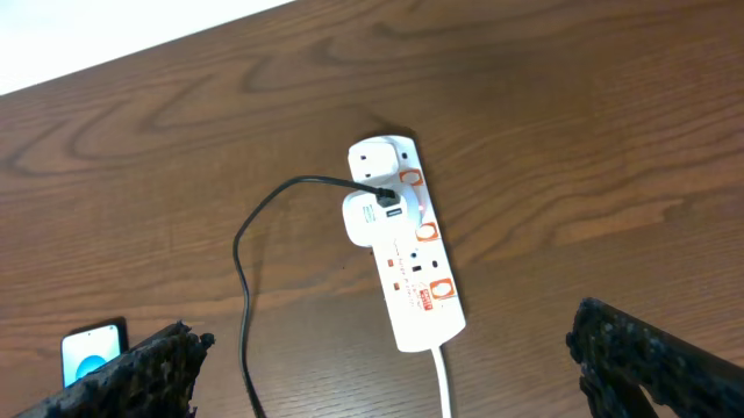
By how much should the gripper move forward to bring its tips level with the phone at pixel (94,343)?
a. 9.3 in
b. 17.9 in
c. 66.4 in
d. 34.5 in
a
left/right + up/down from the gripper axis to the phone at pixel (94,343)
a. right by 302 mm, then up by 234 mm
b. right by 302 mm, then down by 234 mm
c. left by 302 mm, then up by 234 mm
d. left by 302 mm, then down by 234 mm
d
